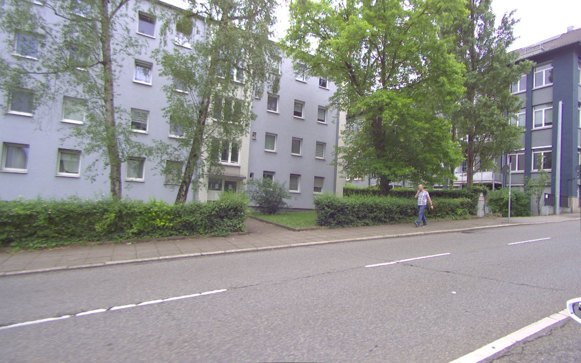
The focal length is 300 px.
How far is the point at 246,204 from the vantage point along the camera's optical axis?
11.1m

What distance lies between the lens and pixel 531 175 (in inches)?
982

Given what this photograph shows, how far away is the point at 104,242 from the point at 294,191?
1515cm

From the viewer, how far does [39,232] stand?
307 inches

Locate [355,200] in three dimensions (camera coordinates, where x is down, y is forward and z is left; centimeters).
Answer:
(71, 1294, -273)

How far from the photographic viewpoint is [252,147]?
2081 cm

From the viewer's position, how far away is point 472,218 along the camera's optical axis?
1643 centimetres

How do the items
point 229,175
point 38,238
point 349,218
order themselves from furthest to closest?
point 229,175 → point 349,218 → point 38,238

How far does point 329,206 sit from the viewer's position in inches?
486

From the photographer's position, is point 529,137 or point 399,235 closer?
point 399,235

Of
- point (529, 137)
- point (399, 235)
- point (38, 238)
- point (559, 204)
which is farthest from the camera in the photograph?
point (529, 137)

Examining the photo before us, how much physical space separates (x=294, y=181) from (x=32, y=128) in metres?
15.8

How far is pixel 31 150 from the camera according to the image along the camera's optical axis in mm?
14849

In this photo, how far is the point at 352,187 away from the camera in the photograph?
90.2ft

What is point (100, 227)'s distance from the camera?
846cm

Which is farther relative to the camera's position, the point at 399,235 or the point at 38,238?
the point at 399,235

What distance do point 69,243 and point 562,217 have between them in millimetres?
24679

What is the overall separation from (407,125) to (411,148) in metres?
1.60

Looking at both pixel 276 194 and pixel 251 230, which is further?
pixel 276 194

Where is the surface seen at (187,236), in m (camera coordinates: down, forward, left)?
(1.62, 9.60, 3.39)

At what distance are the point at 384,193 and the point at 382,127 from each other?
374cm

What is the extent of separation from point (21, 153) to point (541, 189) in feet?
125

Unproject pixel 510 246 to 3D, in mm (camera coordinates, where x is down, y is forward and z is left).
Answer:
(1695, 8356, -6120)
